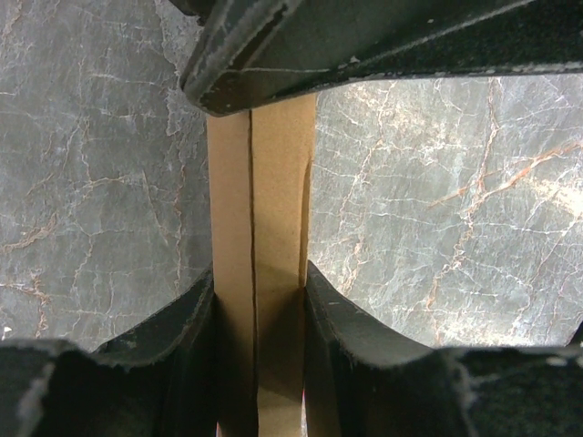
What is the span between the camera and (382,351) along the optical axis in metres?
0.069

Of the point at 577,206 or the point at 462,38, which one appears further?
the point at 577,206

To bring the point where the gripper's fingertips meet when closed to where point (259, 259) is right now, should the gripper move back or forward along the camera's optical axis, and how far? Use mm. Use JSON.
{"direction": "back", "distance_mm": 42}

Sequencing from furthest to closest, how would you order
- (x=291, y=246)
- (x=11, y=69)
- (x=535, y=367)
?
(x=11, y=69), (x=291, y=246), (x=535, y=367)

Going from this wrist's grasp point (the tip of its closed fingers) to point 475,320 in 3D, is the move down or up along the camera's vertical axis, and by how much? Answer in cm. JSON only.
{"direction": "down", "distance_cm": 3.7}

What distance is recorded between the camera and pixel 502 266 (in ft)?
0.705

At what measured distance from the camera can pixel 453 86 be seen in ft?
0.613

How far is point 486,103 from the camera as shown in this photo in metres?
0.191

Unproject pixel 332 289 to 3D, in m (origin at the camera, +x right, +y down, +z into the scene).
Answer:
(0.011, 0.020, 0.111)

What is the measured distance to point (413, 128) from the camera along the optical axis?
0.189 metres

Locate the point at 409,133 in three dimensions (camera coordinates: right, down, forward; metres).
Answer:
(0.055, -0.040, 0.189)

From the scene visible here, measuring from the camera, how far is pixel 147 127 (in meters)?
0.171

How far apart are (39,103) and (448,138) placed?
7.32 inches

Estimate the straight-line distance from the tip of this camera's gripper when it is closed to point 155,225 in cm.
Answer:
6.4

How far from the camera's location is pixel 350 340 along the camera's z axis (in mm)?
76

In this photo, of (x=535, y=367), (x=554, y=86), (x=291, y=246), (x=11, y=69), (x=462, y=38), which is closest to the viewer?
(x=535, y=367)

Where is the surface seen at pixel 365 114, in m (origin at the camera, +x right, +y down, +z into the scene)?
(0.034, -0.048, 0.184)

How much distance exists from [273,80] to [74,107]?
14.2 cm

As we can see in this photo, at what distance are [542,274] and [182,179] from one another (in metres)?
0.196

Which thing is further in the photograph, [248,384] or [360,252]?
[360,252]

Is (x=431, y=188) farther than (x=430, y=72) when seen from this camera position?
Yes

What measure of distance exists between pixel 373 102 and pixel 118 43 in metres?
0.114

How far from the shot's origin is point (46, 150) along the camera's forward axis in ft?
0.546

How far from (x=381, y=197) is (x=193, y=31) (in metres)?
0.114

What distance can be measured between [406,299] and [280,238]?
0.127 metres

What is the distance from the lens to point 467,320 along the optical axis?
22.1 centimetres

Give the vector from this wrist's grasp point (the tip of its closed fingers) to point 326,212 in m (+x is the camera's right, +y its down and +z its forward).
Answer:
(0.028, -0.022, 0.044)
